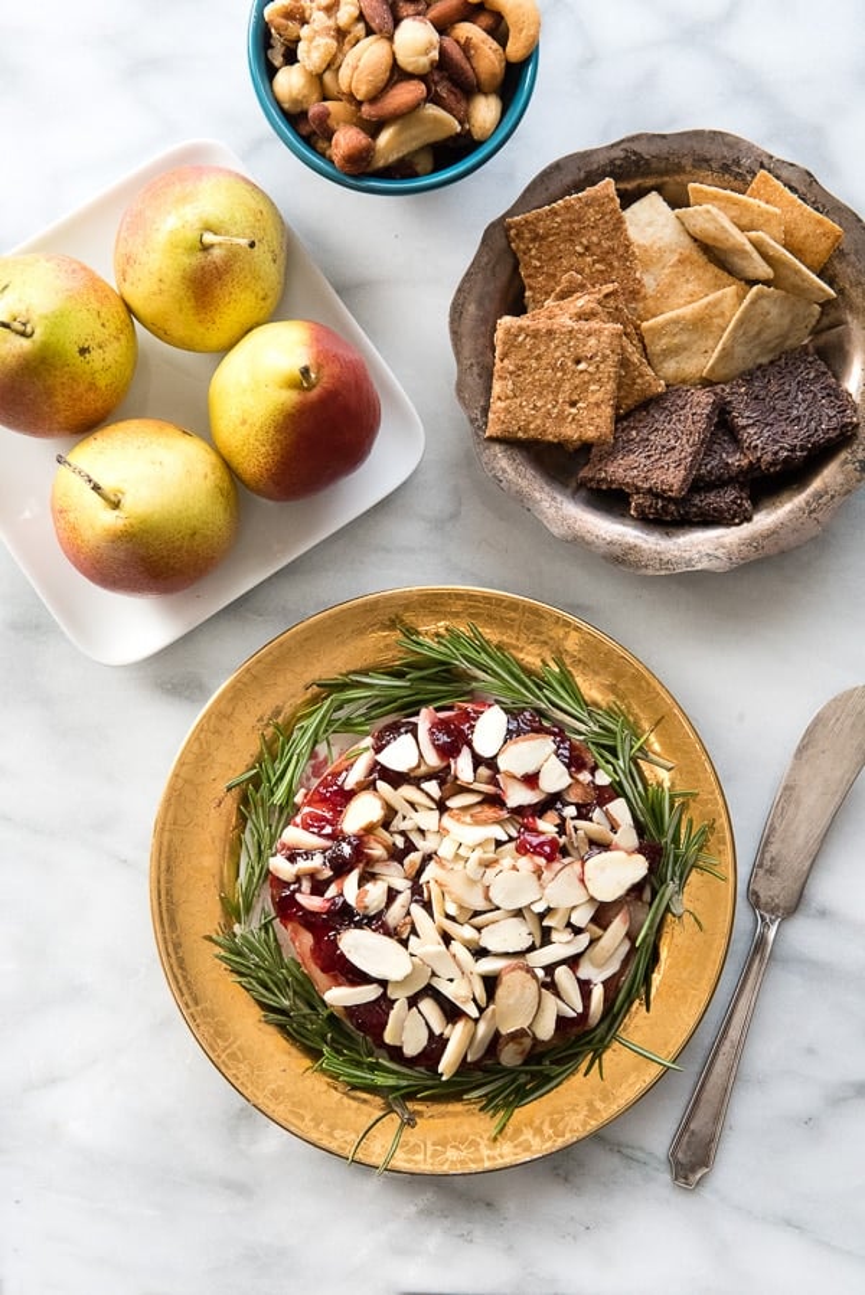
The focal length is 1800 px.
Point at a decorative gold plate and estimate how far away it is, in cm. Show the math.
Location: (216, 846)
Edge pixels: (238, 673), (610, 1118)
Size in the image = √((610 − 238)² + (1118 − 673)²) = 580 px
Real size ≈ 19.4 cm
Distance = focal length × real size / size in the image = 1800 × 19.4 / 580 = 60.2 cm
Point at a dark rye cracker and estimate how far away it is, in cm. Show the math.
Location: (656, 444)
Edge pixels: (596, 489), (720, 398)
Size in the image = √((720 − 596)² + (489 − 398)²) = 154 px
Real size ≈ 5.1 cm
Distance = focal length × real size / size in the image = 1800 × 5.1 / 154 = 59.6 cm
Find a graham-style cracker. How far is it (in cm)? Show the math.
Location: (575, 245)
Edge pixels: (509, 241), (633, 249)
Size in the image = √((633 − 509)² + (249 − 241)²) = 124 px
Real size ≈ 4.1 cm
Distance = focal length × real size / size in the image = 1800 × 4.1 / 124 = 59.5 cm
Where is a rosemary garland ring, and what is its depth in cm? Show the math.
Location: (366, 712)
Edge pixels: (353, 1153), (552, 660)
Size in the image = √((552 − 353)² + (1153 − 660)²) = 532 px
Real size ≈ 17.7 cm
Distance = focal length × real size / size in the image = 1800 × 17.7 / 532 = 59.9 cm
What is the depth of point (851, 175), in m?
0.625
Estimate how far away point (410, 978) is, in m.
0.575
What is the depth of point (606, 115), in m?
0.627
